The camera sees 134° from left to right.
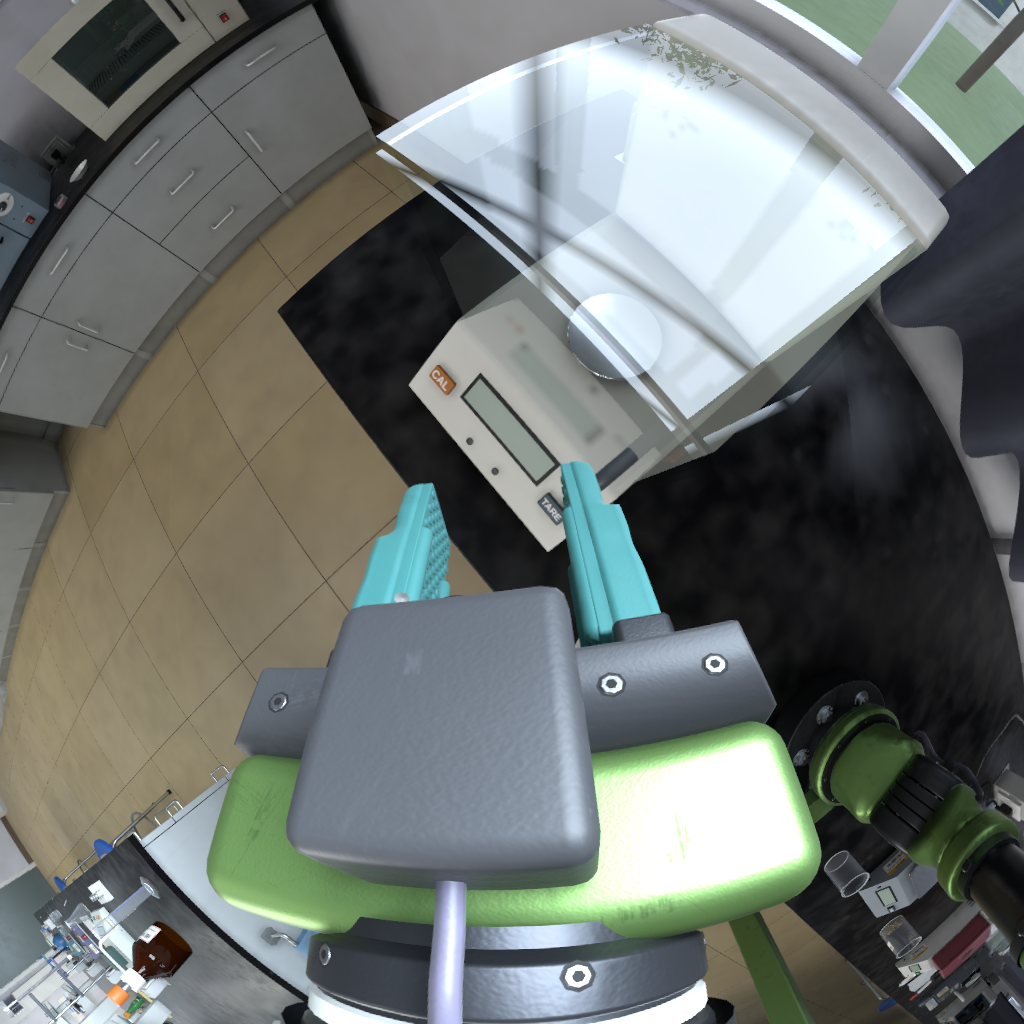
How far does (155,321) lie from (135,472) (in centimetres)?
66.0

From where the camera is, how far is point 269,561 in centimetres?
134.8

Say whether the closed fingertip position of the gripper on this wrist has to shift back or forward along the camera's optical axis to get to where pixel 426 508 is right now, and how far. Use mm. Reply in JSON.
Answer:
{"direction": "back", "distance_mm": 20}

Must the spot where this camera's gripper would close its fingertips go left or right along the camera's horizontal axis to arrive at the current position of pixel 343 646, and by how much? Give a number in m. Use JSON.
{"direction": "left", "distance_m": 0.018}

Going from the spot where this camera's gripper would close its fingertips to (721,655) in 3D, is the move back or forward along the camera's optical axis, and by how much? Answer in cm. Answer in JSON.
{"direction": "back", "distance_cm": 9.3}

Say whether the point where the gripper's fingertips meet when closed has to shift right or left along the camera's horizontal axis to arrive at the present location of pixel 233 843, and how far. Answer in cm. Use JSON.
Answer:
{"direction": "left", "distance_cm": 4.0}

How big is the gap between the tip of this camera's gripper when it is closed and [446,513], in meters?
0.321

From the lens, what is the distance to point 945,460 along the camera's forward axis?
0.420 m

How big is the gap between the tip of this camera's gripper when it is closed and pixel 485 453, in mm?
278

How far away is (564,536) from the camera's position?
0.420 m

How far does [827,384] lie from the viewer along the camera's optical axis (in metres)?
0.439

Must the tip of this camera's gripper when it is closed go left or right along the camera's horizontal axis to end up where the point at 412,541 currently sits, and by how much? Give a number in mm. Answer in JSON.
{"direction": "left", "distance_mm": 25}

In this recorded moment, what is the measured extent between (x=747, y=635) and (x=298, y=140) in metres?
1.974

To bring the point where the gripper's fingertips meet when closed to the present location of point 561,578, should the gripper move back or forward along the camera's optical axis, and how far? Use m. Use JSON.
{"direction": "forward", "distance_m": 0.304}

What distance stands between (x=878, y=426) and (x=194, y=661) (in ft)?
7.037

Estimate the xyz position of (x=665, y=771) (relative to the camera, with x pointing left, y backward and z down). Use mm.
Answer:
(-21, -50, 36)

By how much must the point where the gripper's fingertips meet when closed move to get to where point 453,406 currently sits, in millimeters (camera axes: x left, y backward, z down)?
(56, -271, -104)

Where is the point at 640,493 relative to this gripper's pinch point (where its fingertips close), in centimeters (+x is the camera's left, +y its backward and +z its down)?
(-14.2, -29.8, -1.8)

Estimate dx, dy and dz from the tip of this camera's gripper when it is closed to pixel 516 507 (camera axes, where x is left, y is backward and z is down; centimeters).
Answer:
(-0.8, -27.5, -0.2)

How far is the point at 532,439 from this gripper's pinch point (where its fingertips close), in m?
0.252
